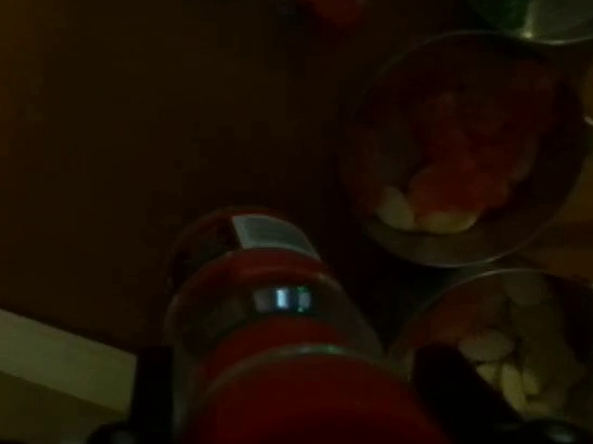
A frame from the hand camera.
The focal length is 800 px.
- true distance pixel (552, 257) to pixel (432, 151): 6.1 centimetres
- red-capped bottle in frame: YES
